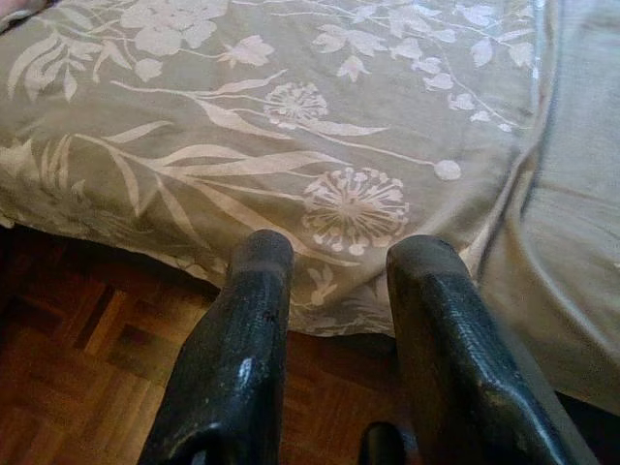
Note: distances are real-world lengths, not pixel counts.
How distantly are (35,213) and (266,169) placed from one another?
12.66 inches

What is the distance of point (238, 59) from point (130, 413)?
1.994ft

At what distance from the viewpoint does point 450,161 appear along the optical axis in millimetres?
312

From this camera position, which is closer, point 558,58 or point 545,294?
point 545,294

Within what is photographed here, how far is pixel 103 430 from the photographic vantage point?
0.65m

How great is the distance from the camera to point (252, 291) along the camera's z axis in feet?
0.23

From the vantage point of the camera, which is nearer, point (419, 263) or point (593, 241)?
point (419, 263)

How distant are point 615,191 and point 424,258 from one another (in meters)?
0.30

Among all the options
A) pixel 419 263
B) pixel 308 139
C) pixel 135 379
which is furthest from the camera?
pixel 135 379

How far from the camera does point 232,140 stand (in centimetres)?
33.6

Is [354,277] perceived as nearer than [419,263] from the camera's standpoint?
No

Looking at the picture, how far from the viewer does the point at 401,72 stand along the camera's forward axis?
353mm

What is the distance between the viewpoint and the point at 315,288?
0.33m

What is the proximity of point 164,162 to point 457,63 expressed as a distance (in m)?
0.28

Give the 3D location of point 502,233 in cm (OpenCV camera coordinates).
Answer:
(14.4, 0.2, 29.2)

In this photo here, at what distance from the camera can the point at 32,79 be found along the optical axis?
1.237 feet

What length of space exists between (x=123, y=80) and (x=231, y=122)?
0.12 metres

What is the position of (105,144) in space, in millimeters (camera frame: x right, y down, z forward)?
(-190, -80, 352)

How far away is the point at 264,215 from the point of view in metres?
0.32

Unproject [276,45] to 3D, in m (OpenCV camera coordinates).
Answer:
(-0.035, -0.182, 0.375)

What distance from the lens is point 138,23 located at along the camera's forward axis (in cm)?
39.7

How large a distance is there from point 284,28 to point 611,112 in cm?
30.5

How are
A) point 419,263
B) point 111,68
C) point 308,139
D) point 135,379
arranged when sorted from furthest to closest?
point 135,379 > point 111,68 > point 308,139 > point 419,263
